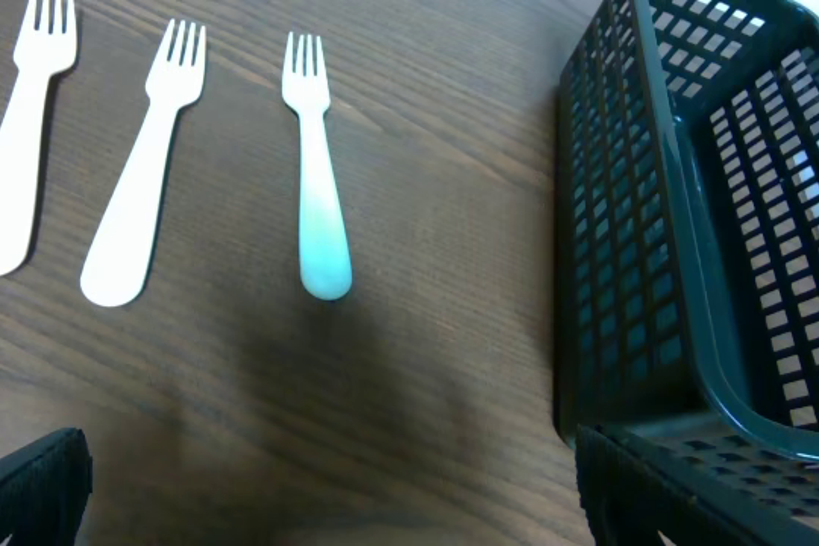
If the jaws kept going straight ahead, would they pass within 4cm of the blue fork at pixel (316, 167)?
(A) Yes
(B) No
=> A
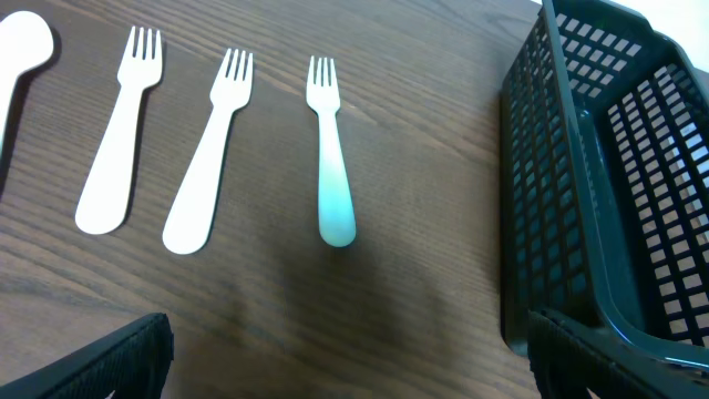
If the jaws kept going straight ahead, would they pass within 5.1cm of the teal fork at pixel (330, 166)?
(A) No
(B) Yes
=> B
